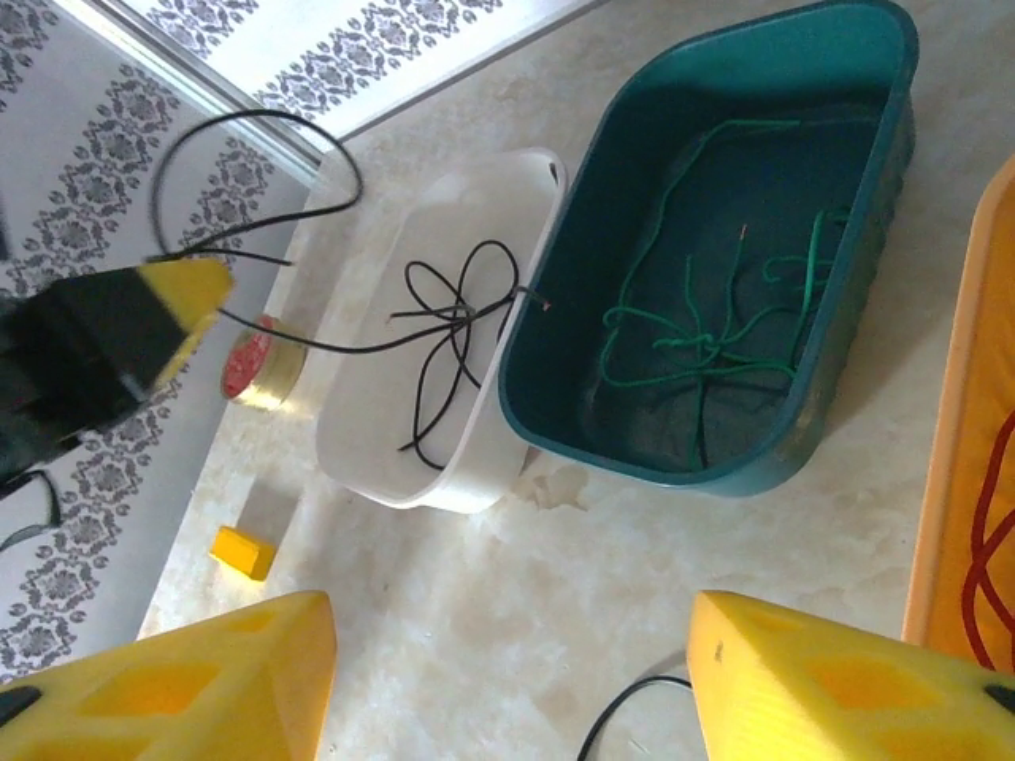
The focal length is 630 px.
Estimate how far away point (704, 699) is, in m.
0.088
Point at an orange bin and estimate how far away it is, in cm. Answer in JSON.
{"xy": [960, 543], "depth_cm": 19.7}
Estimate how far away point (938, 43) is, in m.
0.318
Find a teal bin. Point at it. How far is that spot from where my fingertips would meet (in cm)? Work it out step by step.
Where the fingertips would meet: pixel (512, 622), depth: about 9.3 cm
Teal bin: pixel (706, 273), depth: about 35.5 cm
Ahead = object depth - fingertip depth = 35.5 - 9.3 = 26.2 cm
Right of the fingertips: about 11.3 cm
Down from the fingertips: about -10.0 cm
Straight-line distance = sqrt(ahead^2 + right^2 + down^2) = sqrt(26.2^2 + 11.3^2 + (-10.0)^2) = 30.2 cm
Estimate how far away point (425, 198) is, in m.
0.475
